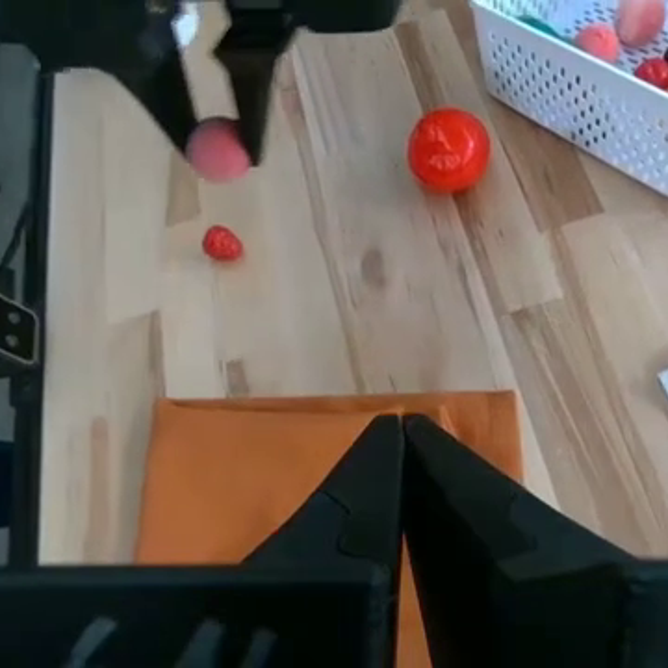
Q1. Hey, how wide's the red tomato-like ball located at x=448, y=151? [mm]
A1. Looks like 54 millimetres.

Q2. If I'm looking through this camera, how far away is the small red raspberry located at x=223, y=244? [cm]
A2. About 42.4 centimetres from the camera.

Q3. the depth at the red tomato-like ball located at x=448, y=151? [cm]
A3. It's 38.7 centimetres away.

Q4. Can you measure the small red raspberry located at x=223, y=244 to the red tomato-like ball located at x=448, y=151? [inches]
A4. Around 6.5 inches.

